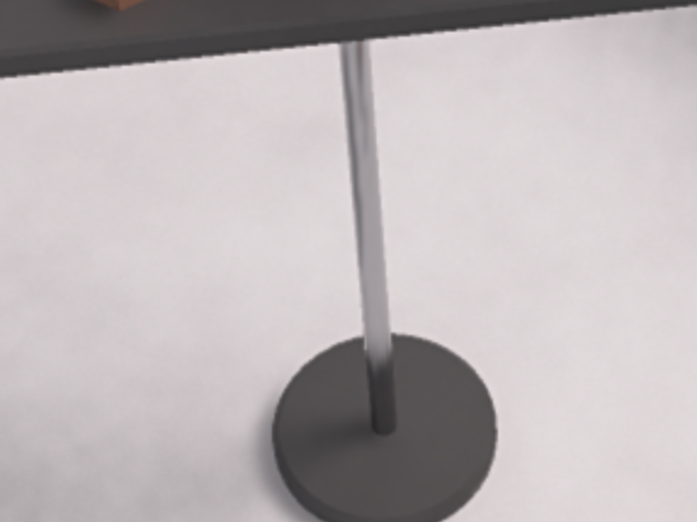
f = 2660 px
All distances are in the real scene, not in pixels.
The estimated distance from the point at (537, 506) to the point at (601, 66) is 14.1 centimetres.
Measured point to point, the point at (545, 156) and the point at (86, 100) are 13.0 centimetres apart.
Between the point at (482, 15) and the point at (282, 333), the distance is 23.7 centimetres.
